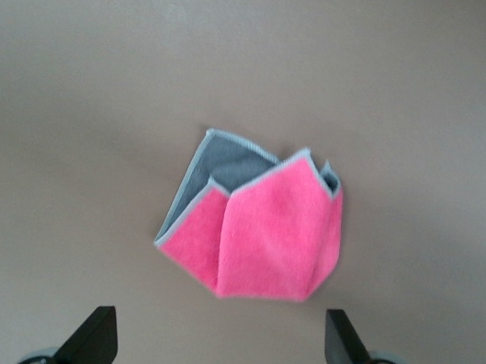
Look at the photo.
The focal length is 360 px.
am i left of the pink towel at (252, 226)
Reply YES or NO.
=> YES
What's the approach distance from the fingertips to the pink towel at (252, 226)? A rough figure will do.
=> 16 centimeters.
